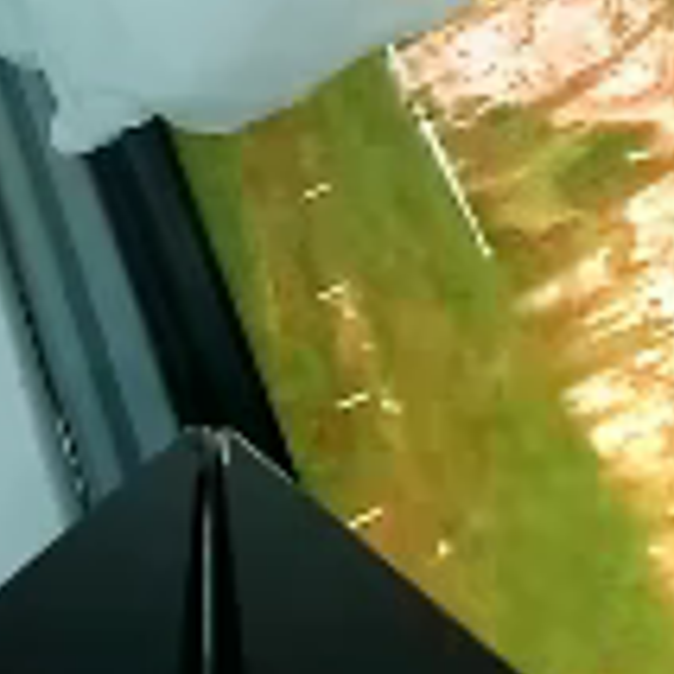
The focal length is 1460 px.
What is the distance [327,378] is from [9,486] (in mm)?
124

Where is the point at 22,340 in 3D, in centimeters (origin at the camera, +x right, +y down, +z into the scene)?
(-11.0, 0.1, 50.3)

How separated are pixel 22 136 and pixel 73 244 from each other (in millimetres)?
55

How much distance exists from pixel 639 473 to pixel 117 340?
181 mm

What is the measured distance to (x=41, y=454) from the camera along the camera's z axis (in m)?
0.485

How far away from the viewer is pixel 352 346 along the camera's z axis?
1.429 feet

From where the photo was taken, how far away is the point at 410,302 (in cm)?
43.2

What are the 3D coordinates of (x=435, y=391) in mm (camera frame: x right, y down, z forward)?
(28, 15, 421)

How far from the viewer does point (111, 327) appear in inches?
19.16

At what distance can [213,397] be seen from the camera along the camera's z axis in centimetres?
46.1

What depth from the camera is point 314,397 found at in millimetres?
437

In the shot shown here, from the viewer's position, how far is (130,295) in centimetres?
49.0

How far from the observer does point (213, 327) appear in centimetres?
46.9

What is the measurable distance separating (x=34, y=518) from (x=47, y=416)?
0.115 ft

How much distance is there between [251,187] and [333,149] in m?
0.030

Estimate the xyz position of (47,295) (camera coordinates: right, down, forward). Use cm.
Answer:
(-10.2, -1.5, 50.8)

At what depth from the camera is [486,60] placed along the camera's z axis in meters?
0.445

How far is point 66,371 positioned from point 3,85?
12.8cm
